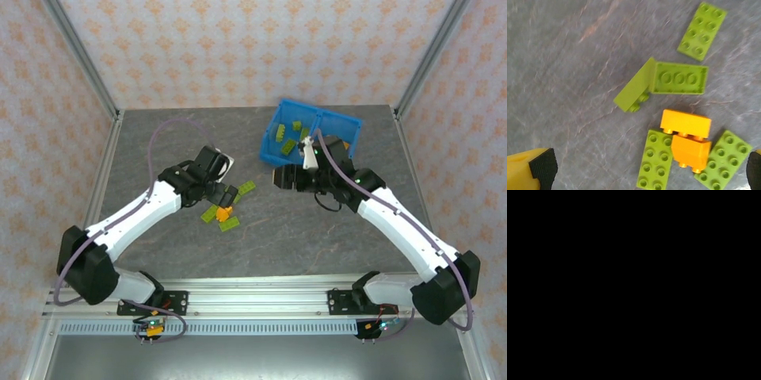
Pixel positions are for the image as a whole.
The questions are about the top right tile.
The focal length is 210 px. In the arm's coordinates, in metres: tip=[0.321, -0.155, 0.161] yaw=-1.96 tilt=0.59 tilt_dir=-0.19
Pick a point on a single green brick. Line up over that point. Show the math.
Single green brick: pixel (702, 31)
Spot straight below the gripper: (668, 130)
Gap right in the picture ≈ 0.040 m
Gap up in the picture ≈ 0.110 m
Picture right, in the arm's axes = (cos(yaw), sin(yaw)) = (cos(-1.96), sin(-1.96)) = (-0.379, -0.925)
Picture up, in the arm's axes = (-sin(yaw), cos(yaw)) = (0.925, -0.379)
Move = gap right × picture right + gap up × picture up = 0.040 × (-0.379, -0.925) + 0.110 × (0.925, -0.379) = (0.087, -0.079) m
New position = tip + move = (0.321, -0.155) + (0.087, -0.079) = (0.408, -0.234) m
Length of the move = √(0.087² + (-0.079)²) = 0.118 m
Lined up before moving (within 0.02 m)? 0.118 ≥ 0.02, so no
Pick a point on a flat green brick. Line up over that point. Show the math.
Flat green brick: pixel (658, 162)
Spot straight below the gripper: (668, 130)
Gap right in the picture ≈ -0.013 m
Gap up in the picture ≈ -0.034 m
Picture right, in the arm's axes = (cos(yaw), sin(yaw)) = (cos(-1.96), sin(-1.96)) = (-0.379, -0.925)
Picture up, in the arm's axes = (-sin(yaw), cos(yaw)) = (0.925, -0.379)
Move = gap right × picture right + gap up × picture up = -0.013 × (-0.379, -0.925) + (-0.034) × (0.925, -0.379) = (-0.027, 0.025) m
New position = tip + move = (0.321, -0.155) + (-0.027, 0.025) = (0.294, -0.130) m
Length of the move = √((-0.027)² + 0.025²) = 0.037 m
Lined up before moving (within 0.02 m)? 0.037 ≥ 0.02, so no
